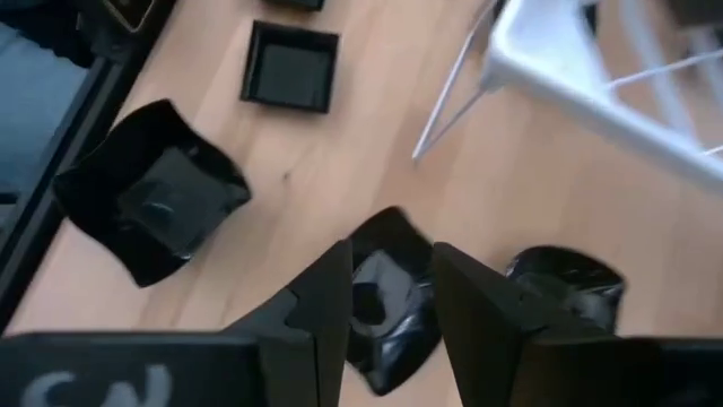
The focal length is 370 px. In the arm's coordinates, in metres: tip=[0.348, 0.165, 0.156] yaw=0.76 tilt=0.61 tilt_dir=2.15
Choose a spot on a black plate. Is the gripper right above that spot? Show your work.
Black plate: pixel (384, 305)
Where the gripper would land: (349, 280)
Gap right in the picture ≈ 0.020 m
Gap up in the picture ≈ -0.016 m
Picture right, in the arm's axes = (cos(yaw), sin(yaw)) = (cos(0.76), sin(0.76)) = (0.725, 0.689)
Picture up, in the arm's axes = (-sin(yaw), cos(yaw)) = (-0.689, 0.725)
Move = gap right × picture right + gap up × picture up = 0.020 × (0.725, 0.689) + (-0.016) × (-0.689, 0.725) = (0.026, 0.002) m
Goal = tip + move = (0.348, 0.165) + (0.026, 0.002) = (0.374, 0.167) m
Length of the move = √(0.026² + 0.002²) = 0.026 m
Lined up (within 0.02 m)? 0.026 ≥ 0.02, so no
